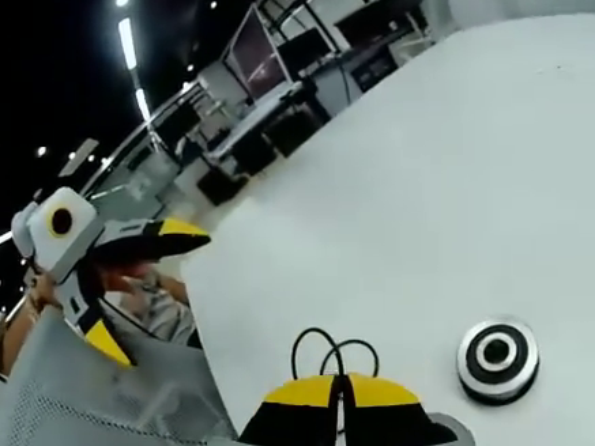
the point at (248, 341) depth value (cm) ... 25
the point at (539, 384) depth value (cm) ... 8
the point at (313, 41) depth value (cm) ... 239
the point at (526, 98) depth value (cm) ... 25
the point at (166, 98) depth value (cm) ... 441
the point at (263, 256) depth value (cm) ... 35
